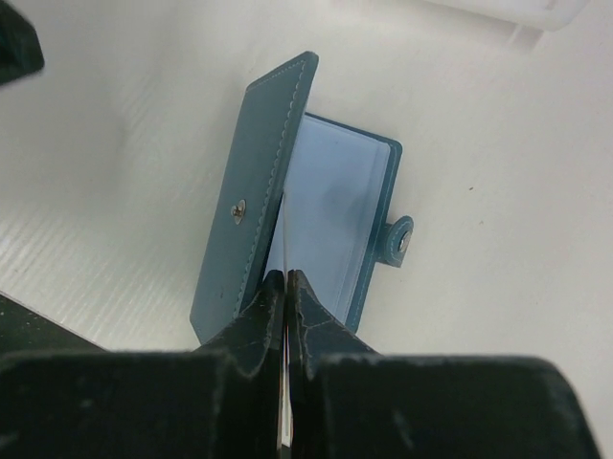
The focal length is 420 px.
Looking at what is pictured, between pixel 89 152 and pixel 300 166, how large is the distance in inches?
3.71

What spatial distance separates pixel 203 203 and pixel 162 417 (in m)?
0.166

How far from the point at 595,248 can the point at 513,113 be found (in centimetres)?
10.3

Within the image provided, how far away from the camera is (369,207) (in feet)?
0.703

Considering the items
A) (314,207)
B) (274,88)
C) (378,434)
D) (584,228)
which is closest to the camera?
(378,434)

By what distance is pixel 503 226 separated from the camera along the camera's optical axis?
0.791 ft

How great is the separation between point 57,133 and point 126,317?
0.085m

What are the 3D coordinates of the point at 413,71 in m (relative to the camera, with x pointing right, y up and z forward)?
(0.055, 0.082, 0.215)

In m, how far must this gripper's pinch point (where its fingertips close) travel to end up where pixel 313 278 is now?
0.061

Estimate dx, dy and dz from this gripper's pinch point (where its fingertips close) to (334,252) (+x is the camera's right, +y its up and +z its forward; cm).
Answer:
(2.2, 0.5, 6.2)

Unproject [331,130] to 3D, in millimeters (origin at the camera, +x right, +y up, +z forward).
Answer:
(12, 49, 204)

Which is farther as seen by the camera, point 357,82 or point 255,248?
point 357,82

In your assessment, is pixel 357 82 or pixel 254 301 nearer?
pixel 254 301

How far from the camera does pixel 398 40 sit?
21.1 cm

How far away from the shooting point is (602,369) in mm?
275

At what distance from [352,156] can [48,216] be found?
14.2 cm

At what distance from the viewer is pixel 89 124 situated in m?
0.173

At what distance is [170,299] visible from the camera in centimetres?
18.9

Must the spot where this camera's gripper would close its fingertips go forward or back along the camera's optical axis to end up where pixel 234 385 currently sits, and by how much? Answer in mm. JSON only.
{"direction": "back", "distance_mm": 109}

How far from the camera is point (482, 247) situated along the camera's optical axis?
0.781ft

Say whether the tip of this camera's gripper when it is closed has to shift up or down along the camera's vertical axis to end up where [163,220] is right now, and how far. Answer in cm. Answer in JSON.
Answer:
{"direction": "up", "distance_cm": 2.1}

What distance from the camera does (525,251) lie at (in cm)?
24.7

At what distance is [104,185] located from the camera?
0.177 metres

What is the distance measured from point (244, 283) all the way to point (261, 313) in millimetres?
22

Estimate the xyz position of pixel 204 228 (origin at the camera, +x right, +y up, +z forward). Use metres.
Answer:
(-0.048, 0.001, 0.191)

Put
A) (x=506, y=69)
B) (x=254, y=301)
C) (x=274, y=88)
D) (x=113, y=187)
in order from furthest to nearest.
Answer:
1. (x=506, y=69)
2. (x=113, y=187)
3. (x=274, y=88)
4. (x=254, y=301)

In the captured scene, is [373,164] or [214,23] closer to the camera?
[214,23]
